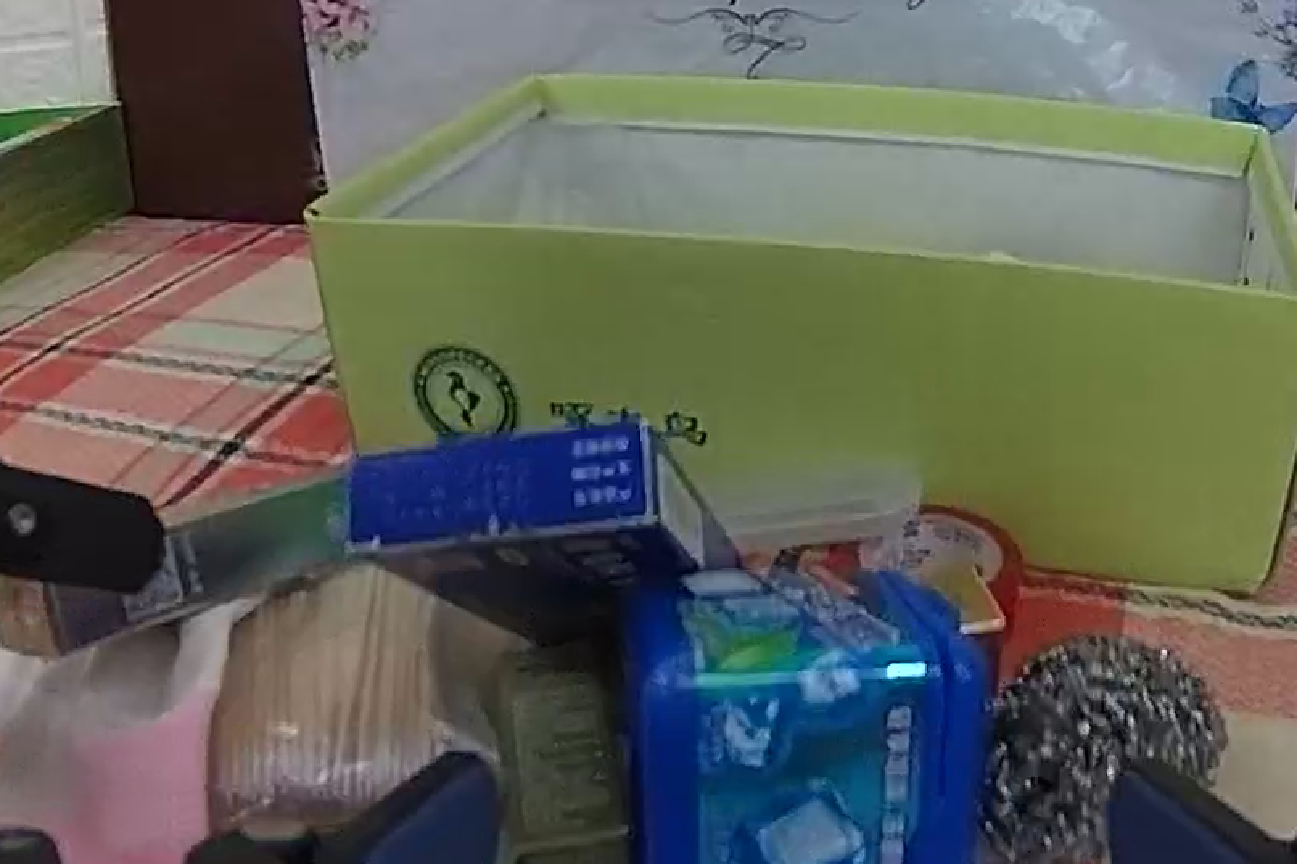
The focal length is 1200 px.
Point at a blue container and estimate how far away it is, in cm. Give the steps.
Location: (810, 726)
Opposite edges: (632, 760), (981, 742)
Apparent span = √((981 - 632)² + (760 - 742)²) = 349 px
Real span ≈ 5.7 cm
Depth = focal length · real span / apparent span = 1200 · 5.7 / 349 = 19.6 cm
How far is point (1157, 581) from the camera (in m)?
0.310
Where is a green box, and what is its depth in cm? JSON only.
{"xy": [1069, 311], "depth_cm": 27.5}
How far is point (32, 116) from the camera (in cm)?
62.8
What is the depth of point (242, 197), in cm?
61.4
